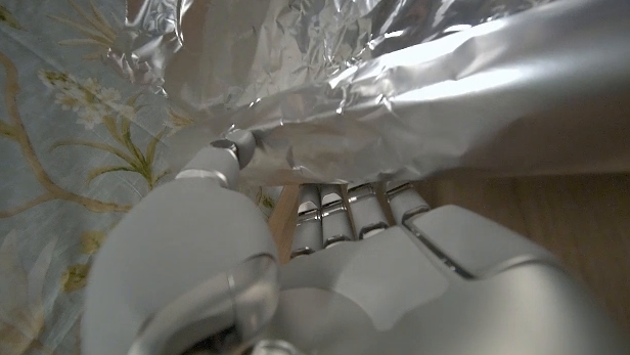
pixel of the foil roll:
[476, 88]
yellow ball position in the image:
no yellow ball visible
